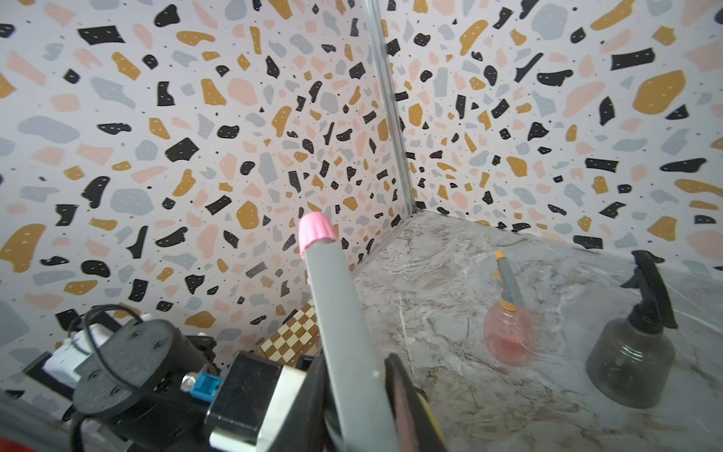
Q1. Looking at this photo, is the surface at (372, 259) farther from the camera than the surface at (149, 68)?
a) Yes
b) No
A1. a)

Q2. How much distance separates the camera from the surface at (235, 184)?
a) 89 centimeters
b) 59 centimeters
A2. b)

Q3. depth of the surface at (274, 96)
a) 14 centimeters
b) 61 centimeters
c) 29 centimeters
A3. b)

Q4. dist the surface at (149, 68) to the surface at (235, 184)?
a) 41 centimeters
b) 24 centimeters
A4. b)

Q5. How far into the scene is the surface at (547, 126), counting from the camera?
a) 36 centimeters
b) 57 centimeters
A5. b)

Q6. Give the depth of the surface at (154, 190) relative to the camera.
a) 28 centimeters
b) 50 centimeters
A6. b)

